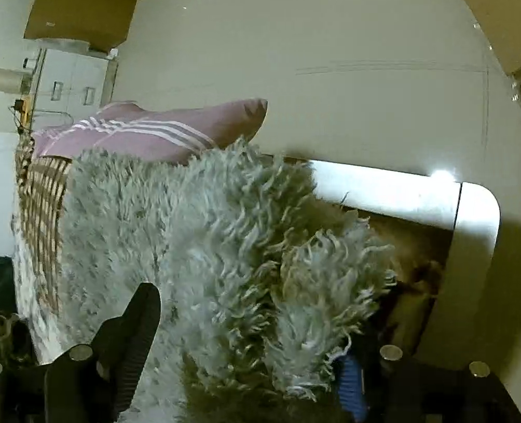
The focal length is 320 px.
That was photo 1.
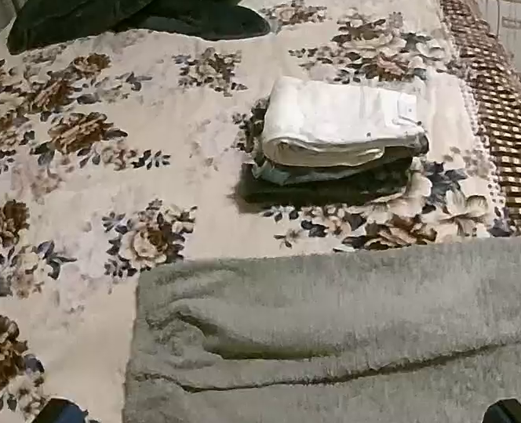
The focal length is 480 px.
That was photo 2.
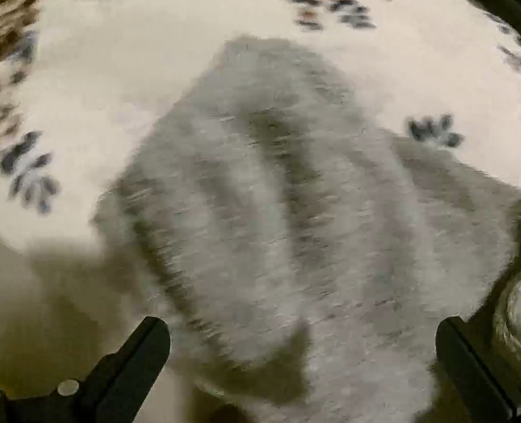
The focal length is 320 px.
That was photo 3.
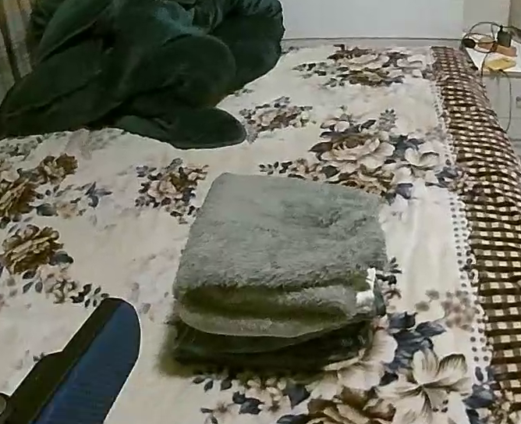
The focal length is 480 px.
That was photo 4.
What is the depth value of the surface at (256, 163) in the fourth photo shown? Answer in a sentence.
The depth is 4.0ft.
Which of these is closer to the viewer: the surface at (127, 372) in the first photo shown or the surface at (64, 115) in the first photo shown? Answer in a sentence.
That's the surface at (127, 372) in the first photo shown.
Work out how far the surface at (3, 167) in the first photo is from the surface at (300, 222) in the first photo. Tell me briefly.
roughly 8.1ft
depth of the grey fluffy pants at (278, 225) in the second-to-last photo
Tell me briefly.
0.6ft.
